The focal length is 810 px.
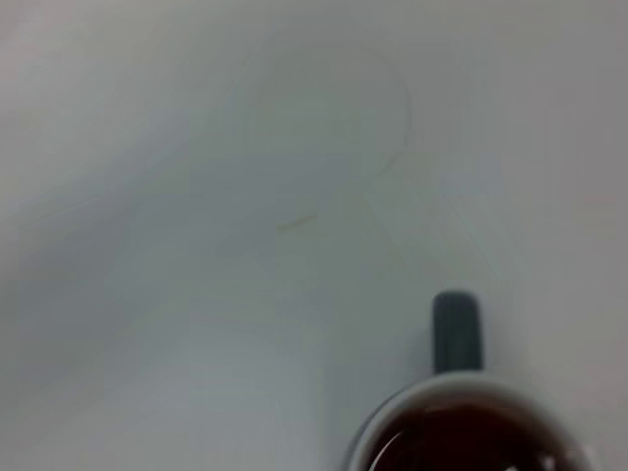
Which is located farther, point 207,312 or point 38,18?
point 38,18

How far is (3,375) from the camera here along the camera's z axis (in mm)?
365

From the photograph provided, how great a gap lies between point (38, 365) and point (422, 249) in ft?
0.599

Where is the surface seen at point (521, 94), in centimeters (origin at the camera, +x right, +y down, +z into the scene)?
(9.7, -6.6, 38.7)

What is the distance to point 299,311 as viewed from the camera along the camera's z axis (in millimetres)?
361

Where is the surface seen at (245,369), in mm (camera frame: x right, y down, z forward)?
(-30, 59, 354)

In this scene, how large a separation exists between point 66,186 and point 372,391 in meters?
0.180

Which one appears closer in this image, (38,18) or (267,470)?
(267,470)

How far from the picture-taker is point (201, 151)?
1.294ft

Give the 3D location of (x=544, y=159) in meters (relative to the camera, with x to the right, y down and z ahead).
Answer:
(0.104, -0.034, 0.374)

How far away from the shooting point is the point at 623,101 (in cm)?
38.0

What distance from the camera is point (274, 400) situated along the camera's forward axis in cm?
34.8

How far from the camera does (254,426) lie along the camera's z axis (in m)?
0.345

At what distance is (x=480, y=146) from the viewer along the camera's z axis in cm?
38.0

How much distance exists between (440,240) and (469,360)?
94 mm

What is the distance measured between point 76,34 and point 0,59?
42 millimetres

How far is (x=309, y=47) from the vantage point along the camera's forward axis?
408 mm

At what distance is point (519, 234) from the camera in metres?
0.363

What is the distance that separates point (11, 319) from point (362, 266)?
0.543 feet

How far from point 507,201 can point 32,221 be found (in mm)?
225
